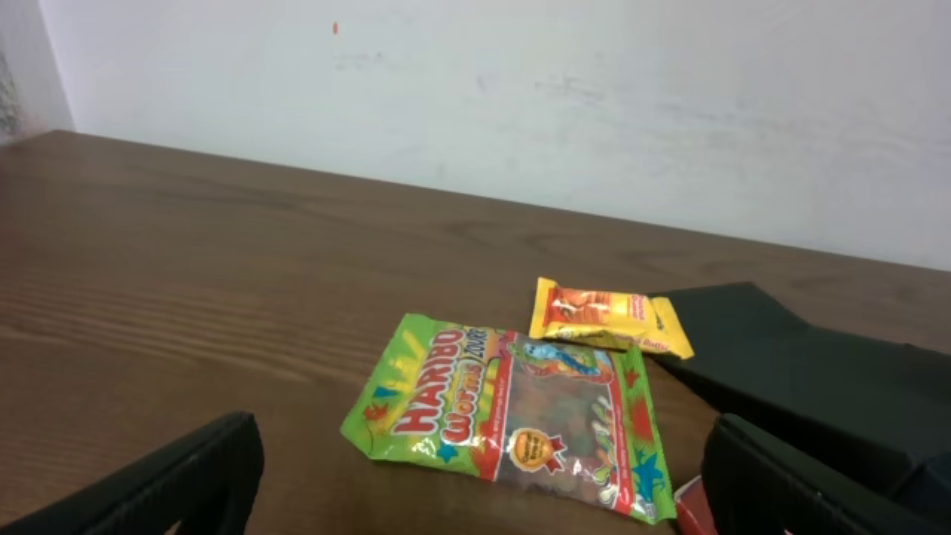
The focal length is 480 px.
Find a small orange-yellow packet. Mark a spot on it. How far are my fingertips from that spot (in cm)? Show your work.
Where the fingertips would meet: pixel (474, 438), depth ≈ 9.5 cm
Small orange-yellow packet: pixel (609, 320), depth ≈ 37.7 cm
Ahead = object depth - fingertip depth = 37.7 - 9.5 = 28.2 cm
Right of the fingertips ≈ 10.3 cm
Down from the fingertips ≈ 0.7 cm
Distance = sqrt(ahead^2 + right^2 + down^2) = sqrt(28.2^2 + 10.3^2 + 0.7^2) = 30.0 cm
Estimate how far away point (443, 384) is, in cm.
30.9
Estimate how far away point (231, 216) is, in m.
0.488
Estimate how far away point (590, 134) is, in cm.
56.7
